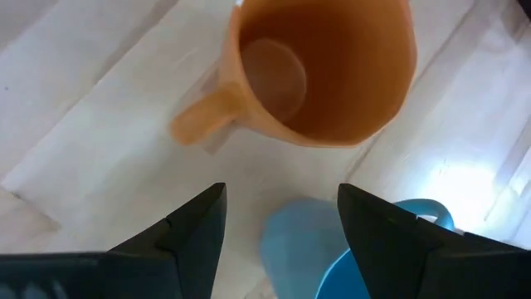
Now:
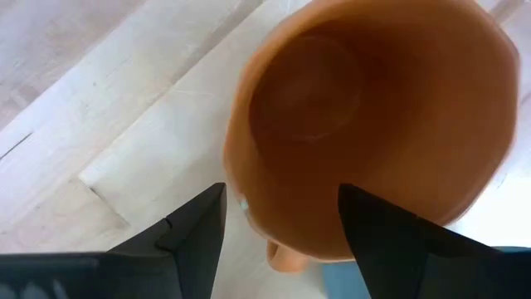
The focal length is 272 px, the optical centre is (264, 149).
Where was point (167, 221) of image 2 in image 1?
on the gripper
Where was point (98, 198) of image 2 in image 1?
[24, 203]
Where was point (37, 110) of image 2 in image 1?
out of view
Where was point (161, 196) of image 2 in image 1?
[93, 194]
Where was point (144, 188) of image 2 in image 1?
[75, 189]
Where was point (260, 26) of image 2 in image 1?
[178, 25]
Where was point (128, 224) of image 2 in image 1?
[60, 227]
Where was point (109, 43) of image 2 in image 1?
[20, 46]
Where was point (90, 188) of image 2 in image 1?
[14, 193]
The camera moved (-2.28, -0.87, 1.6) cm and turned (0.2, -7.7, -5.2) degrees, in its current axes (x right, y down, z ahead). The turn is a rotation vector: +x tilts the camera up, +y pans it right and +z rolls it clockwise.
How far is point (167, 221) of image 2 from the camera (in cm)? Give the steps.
Match in image 1: it moves with the camera, so can't triangulate
Depth ≈ 7.1 cm
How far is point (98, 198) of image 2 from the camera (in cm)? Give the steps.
Match in image 1: (24, 203)
Lens distortion: small
With the camera's turn undone = (24, 203) rotated by (-0.2, 7.7, 5.2) degrees = (79, 180)
Shift in x = 79 - 98 = -19 px
Pixels from centre = 79 - 264 = -185 px
Depth = (focal length * move right - pixels from centre * move ahead) / shift = (272 * (-2.28) - (-185) * 1.6) / (-19) = (-620.16 - (-296)) / (-19) = -324.16 / (-19) = 17.1 cm
